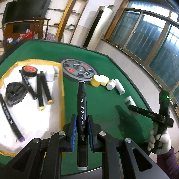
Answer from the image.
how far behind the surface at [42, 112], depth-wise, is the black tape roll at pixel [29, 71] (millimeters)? 46 mm
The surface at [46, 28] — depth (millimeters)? 1141 mm
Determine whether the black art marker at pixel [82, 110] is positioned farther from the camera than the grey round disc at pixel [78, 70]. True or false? false
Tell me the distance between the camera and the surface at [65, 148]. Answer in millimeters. 58 mm
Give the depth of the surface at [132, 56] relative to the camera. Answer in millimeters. 1348 mm
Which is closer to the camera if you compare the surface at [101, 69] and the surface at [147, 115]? the surface at [147, 115]
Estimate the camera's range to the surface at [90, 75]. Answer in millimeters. 401 mm
